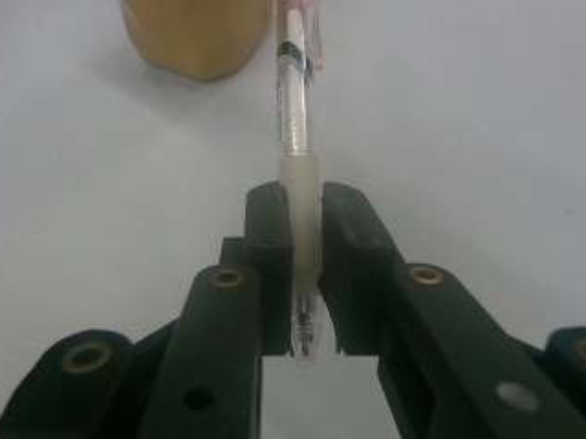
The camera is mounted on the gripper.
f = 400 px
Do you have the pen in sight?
Yes.

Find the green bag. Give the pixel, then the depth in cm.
Green bag not visible.

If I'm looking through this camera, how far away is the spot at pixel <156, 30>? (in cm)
Around 18.8 centimeters.

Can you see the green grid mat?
No.

